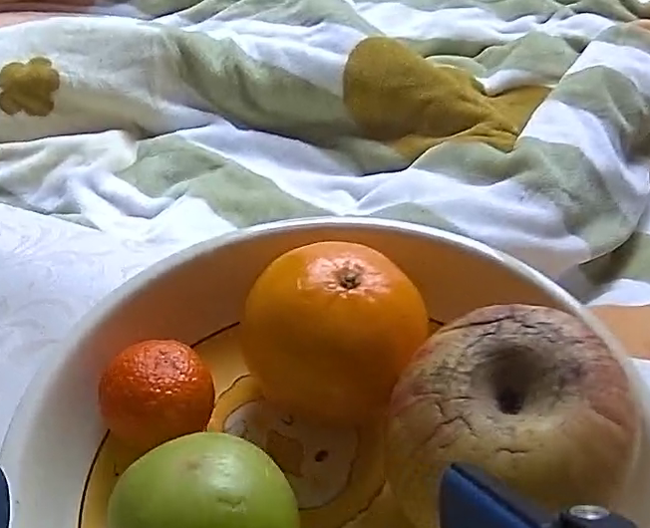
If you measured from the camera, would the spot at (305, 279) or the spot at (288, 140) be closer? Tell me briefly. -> Going with the spot at (305, 279).
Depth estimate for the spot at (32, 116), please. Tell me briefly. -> Maybe 63.9 cm.
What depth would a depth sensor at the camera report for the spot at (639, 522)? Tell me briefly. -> 19.2 cm.
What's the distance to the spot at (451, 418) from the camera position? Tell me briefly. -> Close to 17.9 cm.
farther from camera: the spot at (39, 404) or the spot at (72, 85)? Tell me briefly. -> The spot at (72, 85) is deeper.
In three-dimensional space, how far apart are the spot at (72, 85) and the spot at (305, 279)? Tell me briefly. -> roughly 50.7 cm
